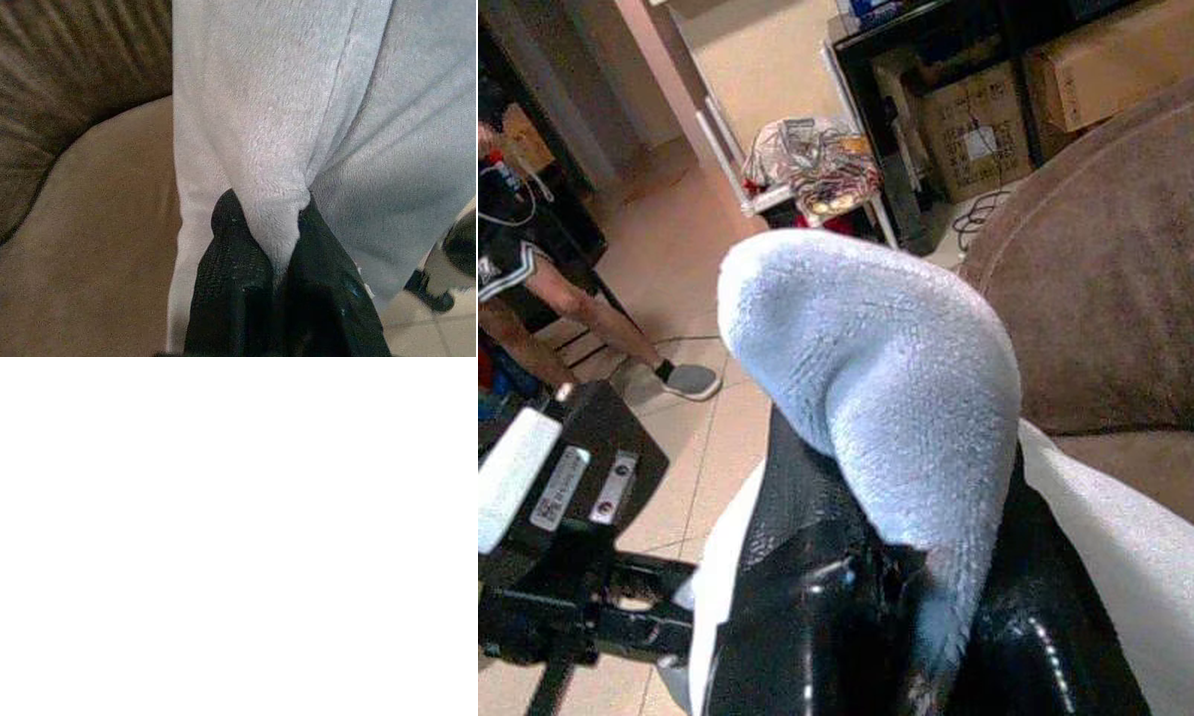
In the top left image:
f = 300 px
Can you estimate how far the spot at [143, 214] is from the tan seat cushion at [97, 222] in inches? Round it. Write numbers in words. three inches
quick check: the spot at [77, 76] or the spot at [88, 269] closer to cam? the spot at [88, 269]
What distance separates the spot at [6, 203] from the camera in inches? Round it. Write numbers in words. nineteen inches
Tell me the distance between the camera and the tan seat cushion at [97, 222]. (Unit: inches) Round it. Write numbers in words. nineteen inches
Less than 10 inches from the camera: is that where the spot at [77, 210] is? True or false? false
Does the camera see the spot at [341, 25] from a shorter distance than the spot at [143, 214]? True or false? true
